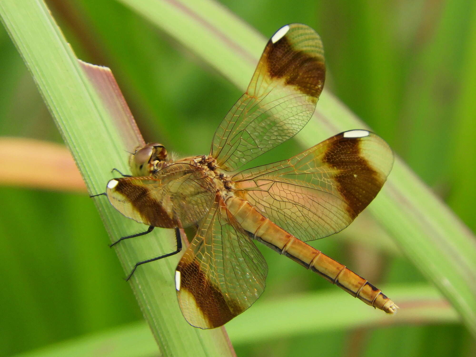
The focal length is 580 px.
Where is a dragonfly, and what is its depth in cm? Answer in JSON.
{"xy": [257, 190], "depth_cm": 6.8}
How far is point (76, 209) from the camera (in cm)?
7.8
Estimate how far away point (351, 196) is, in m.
0.063
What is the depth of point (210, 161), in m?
0.066
